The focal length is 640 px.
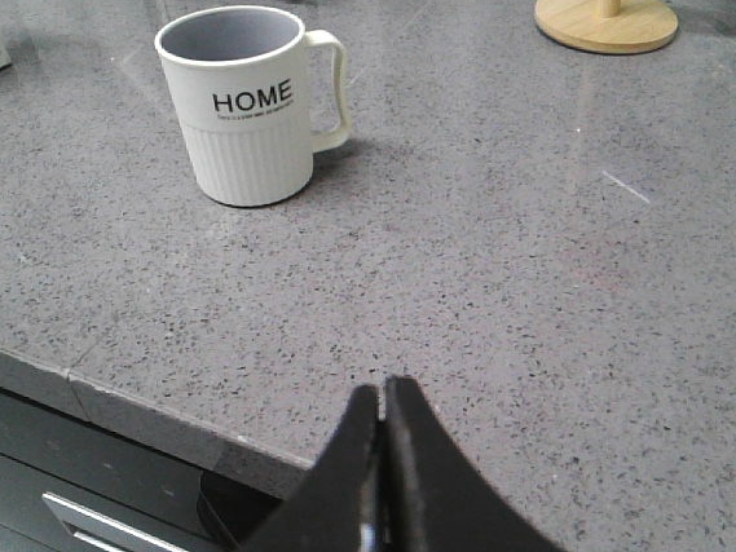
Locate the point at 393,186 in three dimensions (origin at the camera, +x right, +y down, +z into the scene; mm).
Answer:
(17, -58, 409)

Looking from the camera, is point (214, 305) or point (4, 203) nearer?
point (214, 305)

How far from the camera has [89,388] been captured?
30.5cm

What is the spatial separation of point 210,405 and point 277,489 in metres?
0.048

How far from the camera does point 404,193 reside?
403mm

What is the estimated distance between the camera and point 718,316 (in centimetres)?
32.1

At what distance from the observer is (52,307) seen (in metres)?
0.338

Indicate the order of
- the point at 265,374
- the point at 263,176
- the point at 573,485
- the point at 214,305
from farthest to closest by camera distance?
the point at 263,176
the point at 214,305
the point at 265,374
the point at 573,485

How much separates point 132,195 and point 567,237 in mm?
269

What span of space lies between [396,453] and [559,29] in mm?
546

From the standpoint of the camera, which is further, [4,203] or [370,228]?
[4,203]

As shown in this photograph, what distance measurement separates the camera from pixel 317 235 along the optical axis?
374 mm

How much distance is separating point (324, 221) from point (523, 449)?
181mm

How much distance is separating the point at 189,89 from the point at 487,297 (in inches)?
7.64

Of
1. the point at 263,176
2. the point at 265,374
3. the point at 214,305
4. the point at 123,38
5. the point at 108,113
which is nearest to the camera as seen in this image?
the point at 265,374

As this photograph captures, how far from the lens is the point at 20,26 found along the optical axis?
610mm

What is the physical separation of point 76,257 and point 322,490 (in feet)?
1.080

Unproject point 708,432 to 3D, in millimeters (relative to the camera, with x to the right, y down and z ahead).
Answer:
(145, 67, 274)

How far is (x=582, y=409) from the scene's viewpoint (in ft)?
0.931

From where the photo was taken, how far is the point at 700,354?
30.4 cm

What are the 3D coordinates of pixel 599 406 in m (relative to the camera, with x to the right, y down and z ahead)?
(0.103, 0.058, 0.284)

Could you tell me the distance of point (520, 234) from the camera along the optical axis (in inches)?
14.60

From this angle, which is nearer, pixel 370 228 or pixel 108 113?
pixel 370 228
